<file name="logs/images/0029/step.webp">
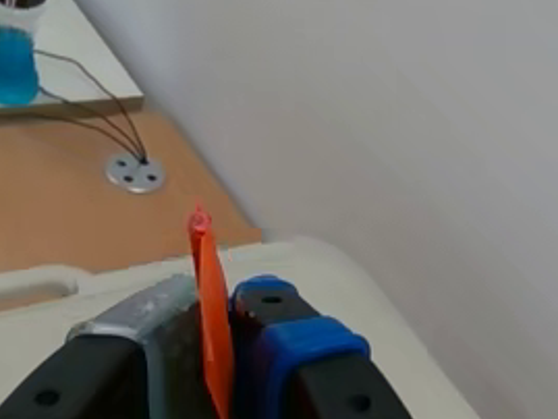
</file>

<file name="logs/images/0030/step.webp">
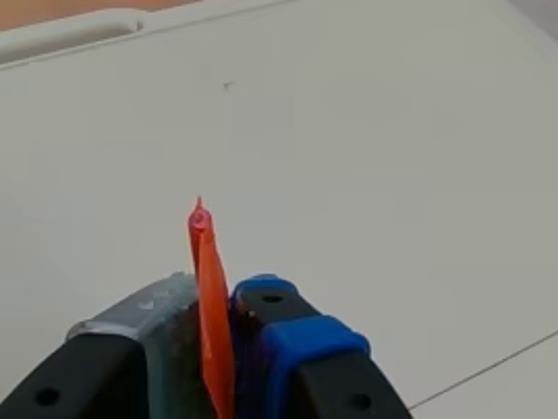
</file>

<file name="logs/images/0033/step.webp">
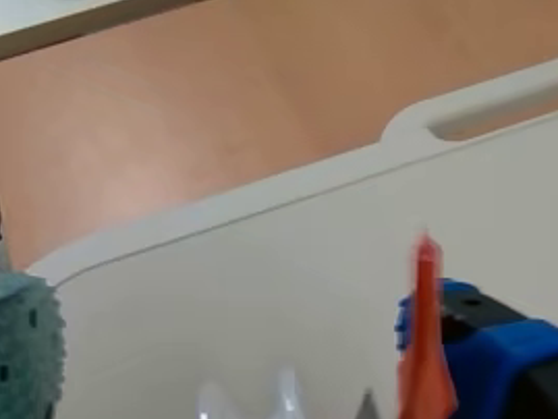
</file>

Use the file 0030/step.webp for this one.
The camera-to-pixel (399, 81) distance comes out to 45 cm.
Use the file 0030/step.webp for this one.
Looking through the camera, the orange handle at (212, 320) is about 11 cm away.
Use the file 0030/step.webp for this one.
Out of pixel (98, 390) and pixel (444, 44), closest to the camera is pixel (98, 390).
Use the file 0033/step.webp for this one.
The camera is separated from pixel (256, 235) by 34 cm.
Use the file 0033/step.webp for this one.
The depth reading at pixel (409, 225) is 34 cm.
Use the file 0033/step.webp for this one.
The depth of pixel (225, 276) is 33 cm.
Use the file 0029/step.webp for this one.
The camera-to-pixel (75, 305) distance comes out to 53 cm.
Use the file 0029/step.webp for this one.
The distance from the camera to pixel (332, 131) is 86 cm.
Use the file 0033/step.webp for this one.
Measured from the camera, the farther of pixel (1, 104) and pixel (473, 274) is pixel (1, 104).
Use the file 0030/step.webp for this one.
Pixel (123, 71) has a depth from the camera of 42 cm.
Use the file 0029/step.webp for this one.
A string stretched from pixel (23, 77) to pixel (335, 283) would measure 57 cm.
